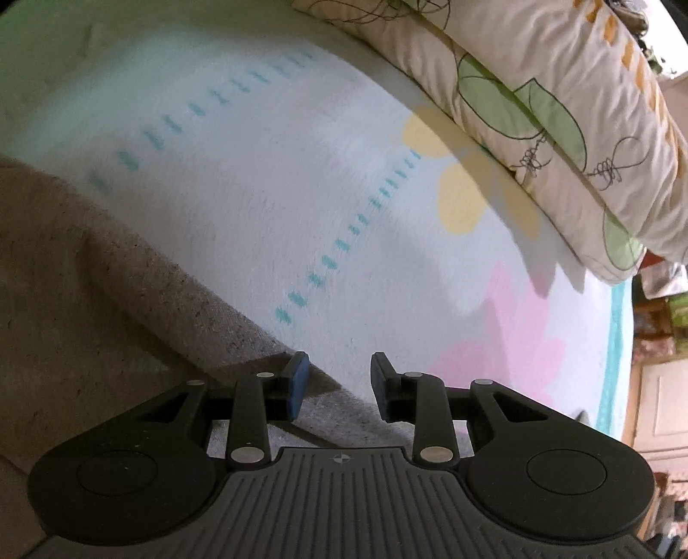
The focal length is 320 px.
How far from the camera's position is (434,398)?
87mm

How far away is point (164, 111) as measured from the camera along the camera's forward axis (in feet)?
0.59

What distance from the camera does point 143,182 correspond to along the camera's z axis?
0.547ft

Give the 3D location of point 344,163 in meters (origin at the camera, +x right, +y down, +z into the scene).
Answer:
(0.004, -0.097, 0.240)

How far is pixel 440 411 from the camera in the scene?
0.08 meters

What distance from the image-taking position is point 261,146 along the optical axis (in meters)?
0.21

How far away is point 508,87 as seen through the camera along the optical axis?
26.1 centimetres

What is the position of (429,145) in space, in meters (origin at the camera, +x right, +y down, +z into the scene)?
(0.092, -0.145, 0.297)

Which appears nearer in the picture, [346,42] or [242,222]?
[242,222]

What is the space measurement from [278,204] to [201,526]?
19.3cm

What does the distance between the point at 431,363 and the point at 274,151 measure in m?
0.20

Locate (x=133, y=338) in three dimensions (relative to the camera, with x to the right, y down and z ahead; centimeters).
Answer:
(-11.0, 2.7, 14.4)

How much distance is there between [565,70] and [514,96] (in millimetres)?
75

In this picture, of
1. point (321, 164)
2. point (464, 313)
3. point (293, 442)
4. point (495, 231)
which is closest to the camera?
point (293, 442)

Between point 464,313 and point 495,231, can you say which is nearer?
point 464,313

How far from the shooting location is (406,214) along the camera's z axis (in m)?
0.26

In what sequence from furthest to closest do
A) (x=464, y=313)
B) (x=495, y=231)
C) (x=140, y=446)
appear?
(x=495, y=231), (x=464, y=313), (x=140, y=446)

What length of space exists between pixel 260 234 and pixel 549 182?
0.35 meters

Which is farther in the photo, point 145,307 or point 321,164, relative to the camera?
point 321,164

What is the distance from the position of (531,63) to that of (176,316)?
14.50 inches

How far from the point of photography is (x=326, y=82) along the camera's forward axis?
0.840ft

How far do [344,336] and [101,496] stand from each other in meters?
0.17

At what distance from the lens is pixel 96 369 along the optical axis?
130 mm
